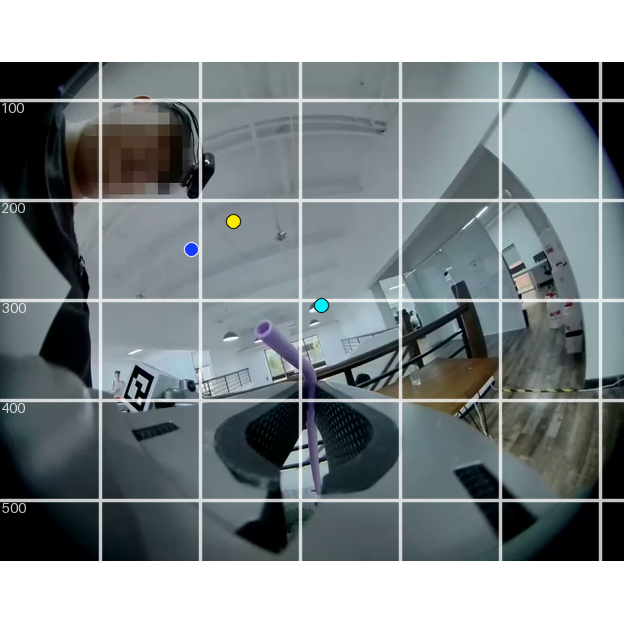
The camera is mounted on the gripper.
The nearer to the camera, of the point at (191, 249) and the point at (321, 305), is the point at (191, 249).
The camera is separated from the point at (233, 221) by 232cm.
